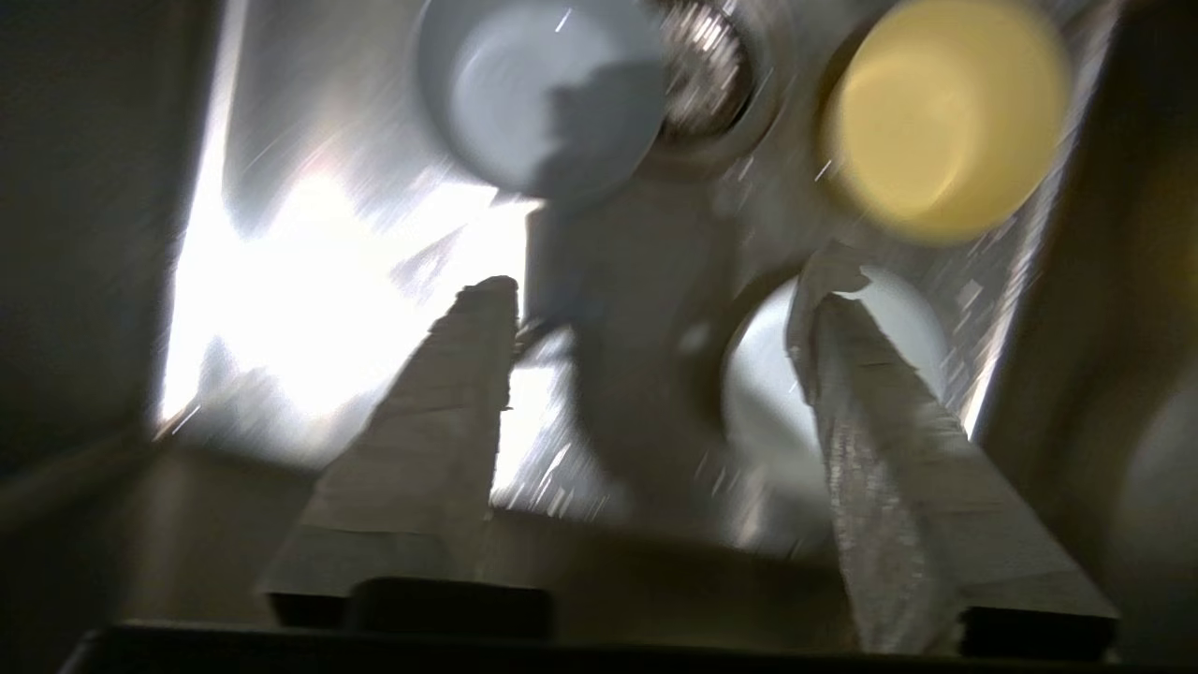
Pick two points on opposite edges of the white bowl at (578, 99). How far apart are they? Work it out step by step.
True span ~ 11.8 cm
Endpoints: (424, 99), (664, 99)
Span in pixels = 664 - 424 = 240 px
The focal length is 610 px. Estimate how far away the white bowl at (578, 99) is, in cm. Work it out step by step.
Distance = focal length * true span / span in pixels = 610 * 11.8 / 240 = 30.0 cm
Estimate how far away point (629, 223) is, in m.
0.335
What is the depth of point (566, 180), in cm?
31.6
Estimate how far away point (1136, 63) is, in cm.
31.4
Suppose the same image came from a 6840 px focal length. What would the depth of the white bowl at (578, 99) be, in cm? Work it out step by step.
Distance = focal length * true span / span in pixels = 6840 * 11.8 / 240 = 336.3 cm
